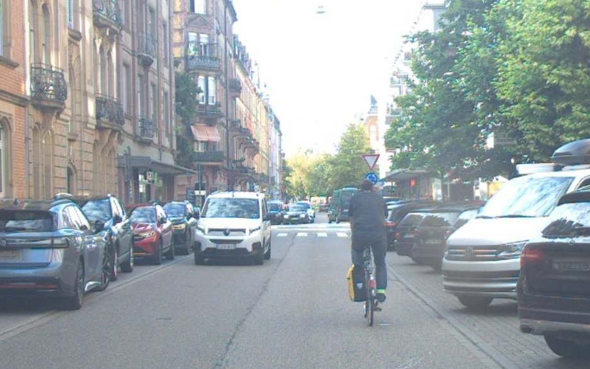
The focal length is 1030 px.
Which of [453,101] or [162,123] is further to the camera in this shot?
[162,123]

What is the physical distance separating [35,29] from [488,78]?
1725cm

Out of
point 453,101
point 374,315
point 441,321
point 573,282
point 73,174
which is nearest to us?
point 573,282

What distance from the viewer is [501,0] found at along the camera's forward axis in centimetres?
3872

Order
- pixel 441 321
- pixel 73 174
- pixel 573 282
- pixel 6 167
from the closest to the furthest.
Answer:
pixel 573 282 < pixel 441 321 < pixel 6 167 < pixel 73 174

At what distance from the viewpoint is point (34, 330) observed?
46.0 feet

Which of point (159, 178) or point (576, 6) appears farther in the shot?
point (159, 178)

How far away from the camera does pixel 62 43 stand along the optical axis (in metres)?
32.3

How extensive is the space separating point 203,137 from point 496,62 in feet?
144

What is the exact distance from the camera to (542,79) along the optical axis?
32.9 m

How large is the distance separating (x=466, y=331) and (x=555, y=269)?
3.61 meters

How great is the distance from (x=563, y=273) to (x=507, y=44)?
97.9ft

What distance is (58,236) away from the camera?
47.1 ft

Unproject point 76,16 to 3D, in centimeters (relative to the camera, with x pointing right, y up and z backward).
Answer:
(-734, 538, -3509)

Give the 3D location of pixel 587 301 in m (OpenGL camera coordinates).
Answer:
(2.55, -0.97, -8.82)

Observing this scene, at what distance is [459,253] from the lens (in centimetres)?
1467

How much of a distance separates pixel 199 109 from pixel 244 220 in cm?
5288

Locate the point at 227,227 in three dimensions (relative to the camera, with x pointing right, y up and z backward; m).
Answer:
(-1.72, -1.04, -26.30)

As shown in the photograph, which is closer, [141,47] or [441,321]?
[441,321]

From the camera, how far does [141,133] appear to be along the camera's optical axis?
48.1 metres

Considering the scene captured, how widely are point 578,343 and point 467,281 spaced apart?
4.53 meters

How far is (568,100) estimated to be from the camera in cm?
3259

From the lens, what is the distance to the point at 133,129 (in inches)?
1768
